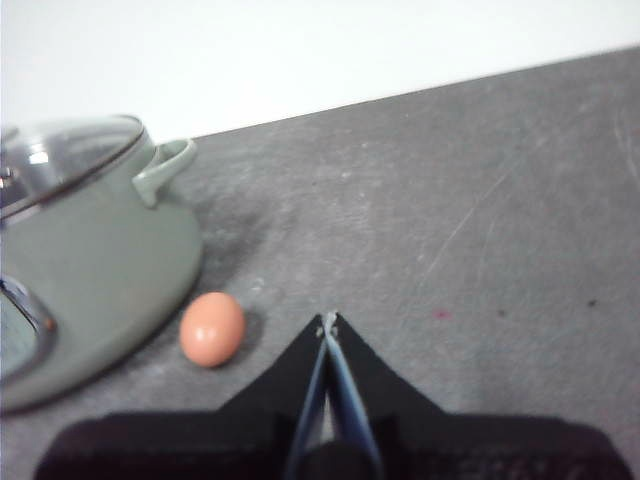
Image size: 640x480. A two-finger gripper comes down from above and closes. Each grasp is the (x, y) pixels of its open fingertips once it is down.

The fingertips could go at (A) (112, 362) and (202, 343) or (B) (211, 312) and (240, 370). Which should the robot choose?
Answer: B

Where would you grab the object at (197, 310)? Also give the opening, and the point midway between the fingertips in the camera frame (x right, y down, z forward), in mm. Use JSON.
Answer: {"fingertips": [[171, 353], [269, 327]], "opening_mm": 73, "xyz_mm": [-77, 73, 323]}

